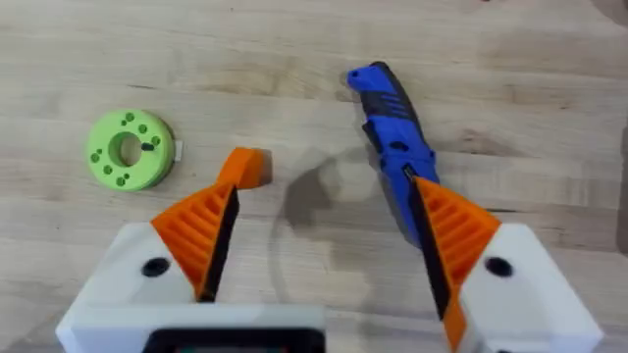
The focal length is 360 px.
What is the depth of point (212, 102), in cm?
39.8
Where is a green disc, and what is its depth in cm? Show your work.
Position in the image: (123, 124)
Opposite edges: (86, 150), (174, 150)
Span in the image = 174 - 86 = 88 px
Actual span ≈ 9.2 cm
Distance from the camera = focal length * actual span / span in the image = 360 * 9.2 / 88 = 37.6 cm
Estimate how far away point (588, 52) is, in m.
0.380
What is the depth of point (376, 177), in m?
0.388
